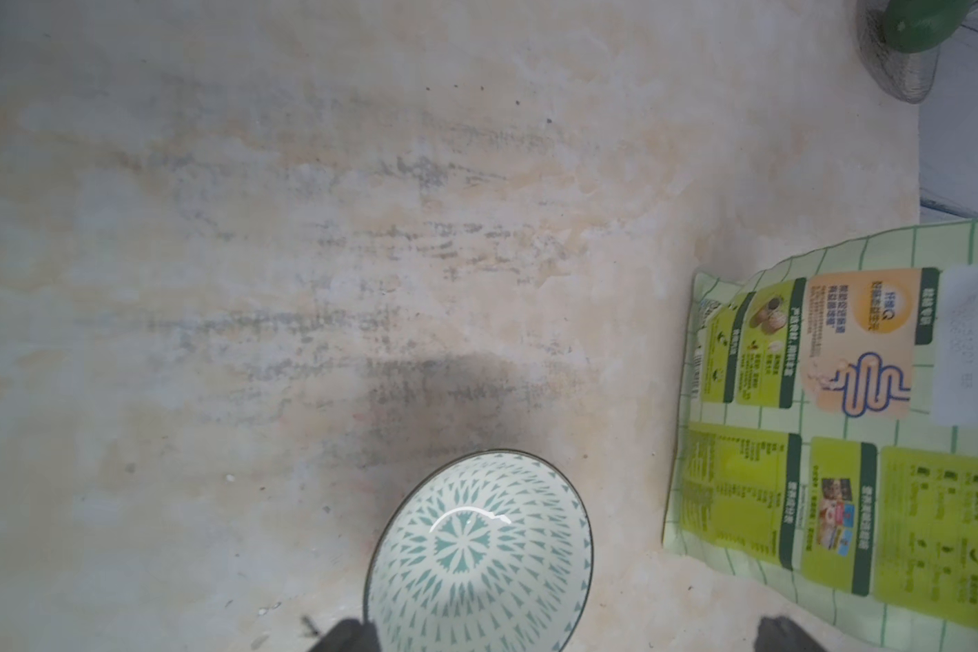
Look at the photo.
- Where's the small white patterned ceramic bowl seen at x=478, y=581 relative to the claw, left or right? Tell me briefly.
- Left.
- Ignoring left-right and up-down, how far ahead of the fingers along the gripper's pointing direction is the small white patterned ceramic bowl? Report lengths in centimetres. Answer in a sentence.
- The small white patterned ceramic bowl is 12.3 centimetres ahead.
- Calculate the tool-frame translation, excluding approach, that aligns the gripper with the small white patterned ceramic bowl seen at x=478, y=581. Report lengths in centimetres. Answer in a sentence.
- To line the gripper up with the small white patterned ceramic bowl seen at x=478, y=581 in its own frame, it should move 4.0 centimetres left and 13.6 centimetres down.
